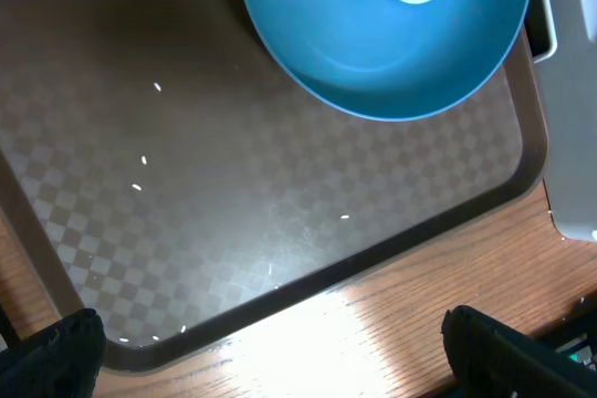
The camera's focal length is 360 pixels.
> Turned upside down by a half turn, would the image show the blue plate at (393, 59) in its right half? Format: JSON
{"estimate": "no"}
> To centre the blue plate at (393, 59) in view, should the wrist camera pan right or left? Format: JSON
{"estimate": "right"}
